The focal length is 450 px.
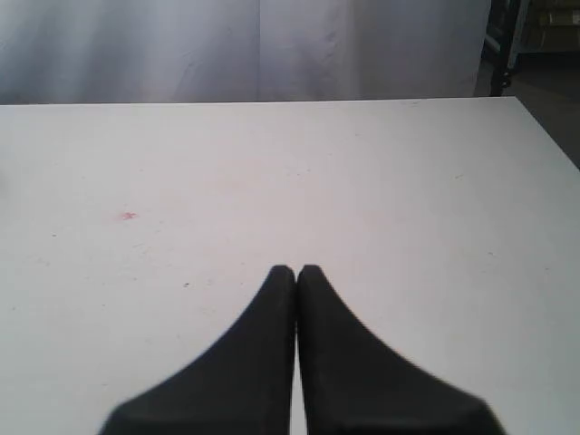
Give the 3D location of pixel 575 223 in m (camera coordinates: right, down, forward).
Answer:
(0.267, 0.022, 0.419)

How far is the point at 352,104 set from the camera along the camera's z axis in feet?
2.177

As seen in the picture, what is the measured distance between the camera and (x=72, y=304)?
362 mm

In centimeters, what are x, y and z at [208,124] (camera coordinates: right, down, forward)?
(-11.3, -10.5, 62.9)

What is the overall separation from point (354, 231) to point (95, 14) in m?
0.644

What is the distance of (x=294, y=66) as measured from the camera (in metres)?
0.788

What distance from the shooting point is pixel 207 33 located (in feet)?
2.547

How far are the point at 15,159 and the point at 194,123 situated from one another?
0.226 metres

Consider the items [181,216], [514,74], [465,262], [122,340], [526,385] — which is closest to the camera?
[526,385]

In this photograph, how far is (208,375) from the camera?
6.6cm

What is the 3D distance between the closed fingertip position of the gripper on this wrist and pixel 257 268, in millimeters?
269

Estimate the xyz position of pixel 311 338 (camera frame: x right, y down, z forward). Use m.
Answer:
(0.004, 0.025, 0.081)

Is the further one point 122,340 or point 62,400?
point 122,340

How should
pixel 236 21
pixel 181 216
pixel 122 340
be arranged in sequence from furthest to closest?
pixel 236 21 → pixel 181 216 → pixel 122 340

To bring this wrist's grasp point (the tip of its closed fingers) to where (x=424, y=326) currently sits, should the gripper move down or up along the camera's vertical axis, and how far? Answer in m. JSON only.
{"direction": "down", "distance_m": 0.060}

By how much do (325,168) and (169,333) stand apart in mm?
265

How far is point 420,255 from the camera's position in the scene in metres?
0.392

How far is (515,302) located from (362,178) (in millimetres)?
206

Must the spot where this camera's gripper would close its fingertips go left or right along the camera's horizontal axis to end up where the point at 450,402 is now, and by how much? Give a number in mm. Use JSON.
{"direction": "right", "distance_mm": 19}

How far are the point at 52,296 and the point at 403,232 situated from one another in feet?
1.015

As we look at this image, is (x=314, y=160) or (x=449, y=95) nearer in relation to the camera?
(x=314, y=160)

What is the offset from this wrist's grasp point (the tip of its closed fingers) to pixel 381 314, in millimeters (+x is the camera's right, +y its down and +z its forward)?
(68, 54, 220)

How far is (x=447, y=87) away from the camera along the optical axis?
83.1 cm

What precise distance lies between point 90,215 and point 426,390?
458 mm

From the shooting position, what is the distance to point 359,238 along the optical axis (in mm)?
413

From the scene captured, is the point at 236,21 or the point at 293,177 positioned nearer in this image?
the point at 293,177

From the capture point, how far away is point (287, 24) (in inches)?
29.65
